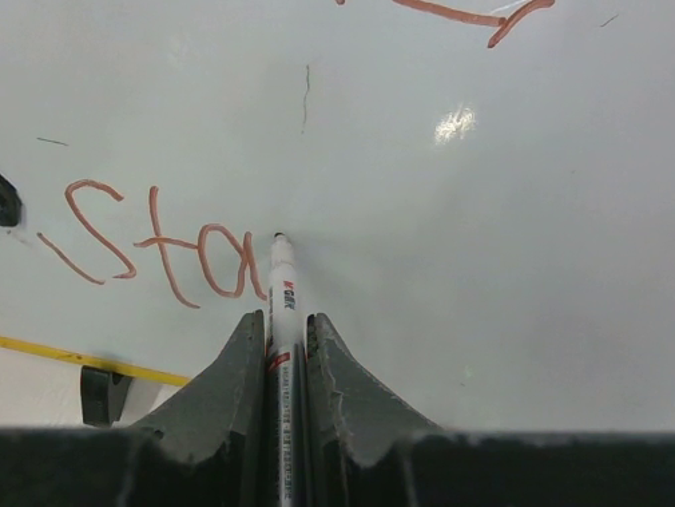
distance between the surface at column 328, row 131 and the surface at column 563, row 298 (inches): 4.2
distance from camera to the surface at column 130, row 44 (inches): 7.1
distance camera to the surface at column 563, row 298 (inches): 8.6
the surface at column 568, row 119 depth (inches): 7.2
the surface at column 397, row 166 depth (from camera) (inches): 7.7
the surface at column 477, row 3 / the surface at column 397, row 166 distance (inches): 2.1
